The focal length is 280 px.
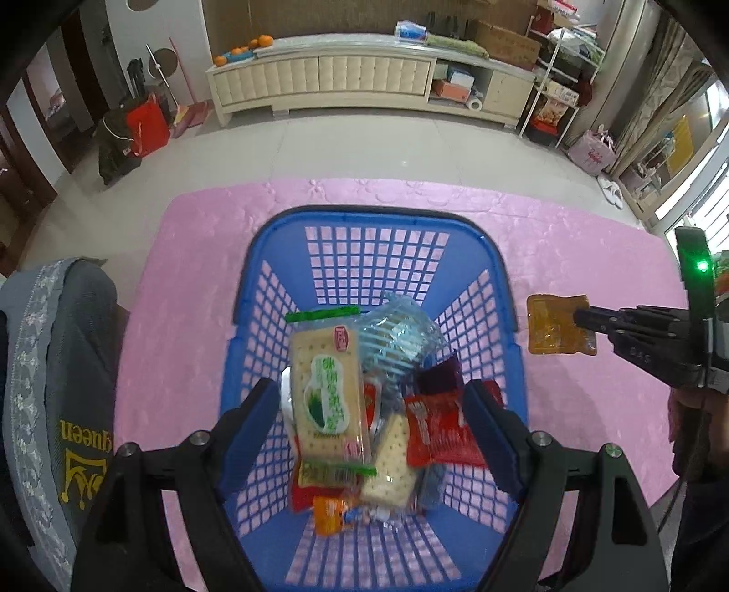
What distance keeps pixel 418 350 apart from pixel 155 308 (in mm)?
315

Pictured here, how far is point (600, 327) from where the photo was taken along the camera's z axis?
0.185 metres

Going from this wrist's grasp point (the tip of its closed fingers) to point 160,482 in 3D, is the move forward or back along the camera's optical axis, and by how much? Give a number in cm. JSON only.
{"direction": "back", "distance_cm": 7.9}

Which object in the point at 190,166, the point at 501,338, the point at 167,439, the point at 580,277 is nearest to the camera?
the point at 501,338

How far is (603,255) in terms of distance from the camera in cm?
35.9

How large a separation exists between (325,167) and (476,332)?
1.013 m

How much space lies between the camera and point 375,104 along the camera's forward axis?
1.160 m

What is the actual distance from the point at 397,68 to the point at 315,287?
1.323 m

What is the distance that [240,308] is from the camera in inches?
6.13

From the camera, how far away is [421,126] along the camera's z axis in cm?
116.4

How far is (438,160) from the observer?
1.061m

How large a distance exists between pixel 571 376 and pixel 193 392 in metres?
0.435

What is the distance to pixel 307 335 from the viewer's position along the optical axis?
213 mm

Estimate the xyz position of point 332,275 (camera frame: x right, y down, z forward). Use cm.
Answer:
(-3.2, -2.7, 24.6)

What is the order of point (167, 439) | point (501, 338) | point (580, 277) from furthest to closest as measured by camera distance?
point (580, 277) > point (167, 439) > point (501, 338)

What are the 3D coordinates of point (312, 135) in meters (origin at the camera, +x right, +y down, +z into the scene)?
(-0.257, -0.777, 1.092)

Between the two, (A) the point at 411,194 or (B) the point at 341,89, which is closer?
(A) the point at 411,194

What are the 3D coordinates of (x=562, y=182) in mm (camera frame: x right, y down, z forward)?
(1033, -655, 1119)

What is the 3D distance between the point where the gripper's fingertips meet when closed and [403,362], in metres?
0.087

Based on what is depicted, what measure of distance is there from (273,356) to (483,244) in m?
0.174

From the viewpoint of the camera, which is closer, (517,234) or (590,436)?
(590,436)

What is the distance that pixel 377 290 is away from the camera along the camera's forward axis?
0.267m

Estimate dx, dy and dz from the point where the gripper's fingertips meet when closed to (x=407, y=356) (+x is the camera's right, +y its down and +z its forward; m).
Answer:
(0.030, 0.005, 0.084)

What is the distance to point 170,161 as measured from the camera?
1038 mm

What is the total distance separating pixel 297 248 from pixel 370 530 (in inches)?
9.20

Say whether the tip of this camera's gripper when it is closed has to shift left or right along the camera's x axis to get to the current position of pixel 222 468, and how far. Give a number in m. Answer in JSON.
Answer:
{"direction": "left", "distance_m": 0.040}
